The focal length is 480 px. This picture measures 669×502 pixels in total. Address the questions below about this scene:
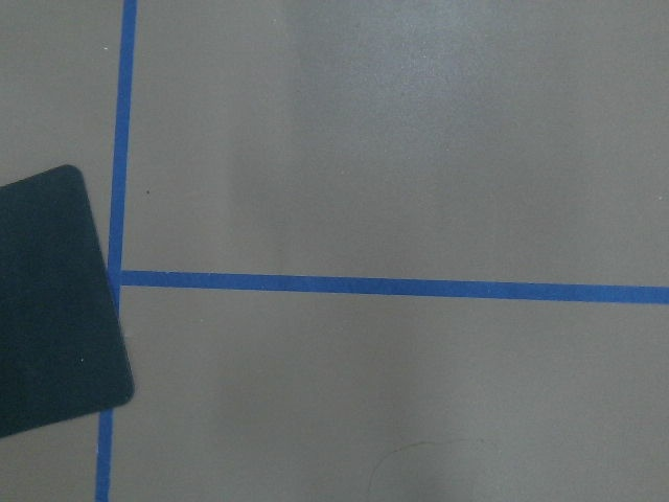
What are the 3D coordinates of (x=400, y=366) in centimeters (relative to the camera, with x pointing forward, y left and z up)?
(29.6, -4.0, -7.2)

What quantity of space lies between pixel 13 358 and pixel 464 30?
36.5cm

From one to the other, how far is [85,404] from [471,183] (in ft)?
0.941

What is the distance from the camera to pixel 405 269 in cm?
29.8

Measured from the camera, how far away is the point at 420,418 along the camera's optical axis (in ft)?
0.961

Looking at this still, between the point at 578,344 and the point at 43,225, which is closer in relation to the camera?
the point at 578,344

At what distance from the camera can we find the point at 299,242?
306mm

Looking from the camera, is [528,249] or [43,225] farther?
[43,225]

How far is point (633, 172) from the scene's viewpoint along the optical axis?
0.285m

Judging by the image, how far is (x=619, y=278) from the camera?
28.4 centimetres

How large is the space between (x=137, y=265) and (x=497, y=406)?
9.59 inches

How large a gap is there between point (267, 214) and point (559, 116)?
0.190 metres

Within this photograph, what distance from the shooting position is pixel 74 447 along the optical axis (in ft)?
1.039

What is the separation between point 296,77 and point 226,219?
0.334 ft

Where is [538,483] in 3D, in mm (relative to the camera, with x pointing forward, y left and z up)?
(284, -120, -138)

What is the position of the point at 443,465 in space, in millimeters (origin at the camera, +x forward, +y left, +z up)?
(290, -66, -130)

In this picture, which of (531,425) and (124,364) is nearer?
(531,425)

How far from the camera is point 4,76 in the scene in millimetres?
335

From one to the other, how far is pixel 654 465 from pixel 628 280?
10.7cm

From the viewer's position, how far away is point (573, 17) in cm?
29.3

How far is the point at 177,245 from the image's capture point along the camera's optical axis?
0.315 m
